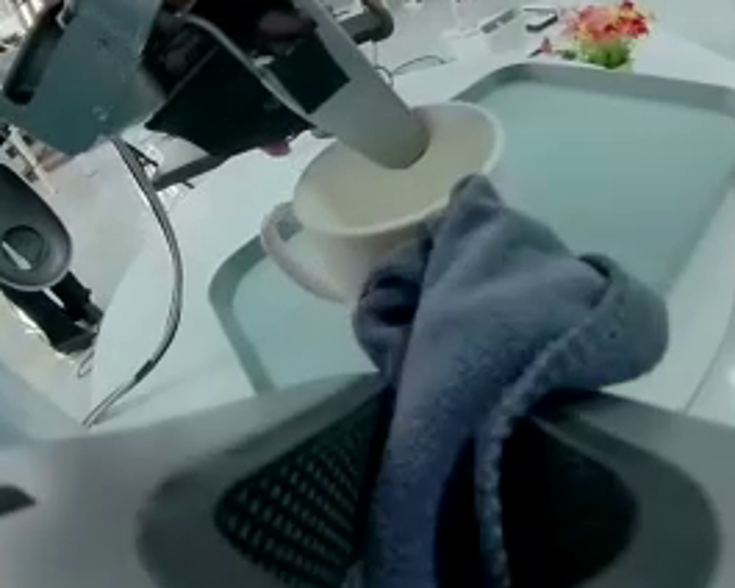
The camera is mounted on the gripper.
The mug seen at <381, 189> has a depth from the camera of 17.1 centimeters.
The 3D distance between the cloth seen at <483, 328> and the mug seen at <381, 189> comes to 9.7 centimeters.
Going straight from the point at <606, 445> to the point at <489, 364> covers 2.8 centimeters.
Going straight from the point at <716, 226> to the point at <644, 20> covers 55.7 centimeters.
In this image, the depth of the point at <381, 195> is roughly 17.1 centimeters.
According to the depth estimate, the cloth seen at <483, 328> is 9.0 centimeters from the camera.
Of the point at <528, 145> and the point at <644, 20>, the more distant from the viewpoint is the point at <644, 20>.
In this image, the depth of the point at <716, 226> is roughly 16.6 centimeters.
